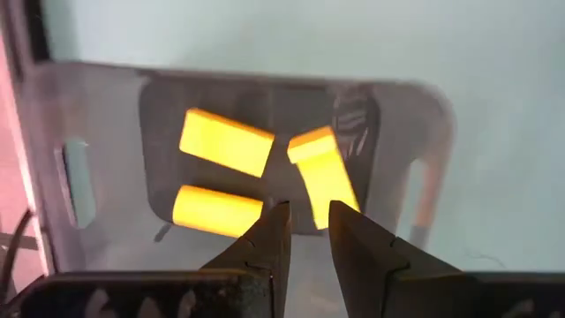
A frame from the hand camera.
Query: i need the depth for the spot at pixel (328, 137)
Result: I'd say 0.177 m.
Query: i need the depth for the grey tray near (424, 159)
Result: I'd say 0.209 m.
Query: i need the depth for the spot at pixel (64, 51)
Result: I'd say 0.201 m.
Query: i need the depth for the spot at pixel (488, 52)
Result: I'd say 0.183 m.
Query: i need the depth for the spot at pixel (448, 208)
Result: I'd say 0.220 m.
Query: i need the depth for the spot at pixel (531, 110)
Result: I'd say 0.193 m.
